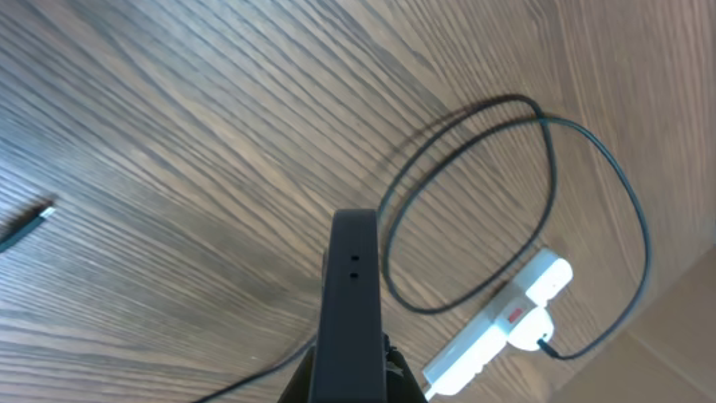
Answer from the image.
I'm trying to tell which is farther from the camera, the surface at [626, 2] or the surface at [187, 291].
(A) the surface at [187, 291]
(B) the surface at [626, 2]
=> B
Which is the far one, the surface at [85, 309] or the surface at [445, 370]?
(A) the surface at [445, 370]
(B) the surface at [85, 309]
=> A
Tell me if the surface at [39, 317] is beyond 0.11 m from the camera.
(A) No
(B) Yes
=> B
how far is the surface at [85, 309] from the surface at [626, 2] in real life
(A) 0.461 m
(B) 0.251 m
=> A
Tell me which of the surface at [38, 368] and the surface at [606, 113] is more distant from the lens.
(A) the surface at [606, 113]
(B) the surface at [38, 368]
=> A
